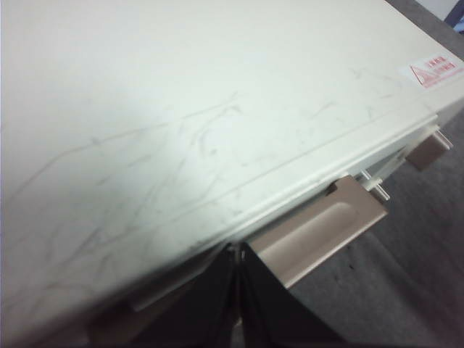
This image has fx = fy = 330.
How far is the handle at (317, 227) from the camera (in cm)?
13.4
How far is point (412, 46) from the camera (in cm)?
22.2
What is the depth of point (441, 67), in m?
0.217
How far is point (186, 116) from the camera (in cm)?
14.2
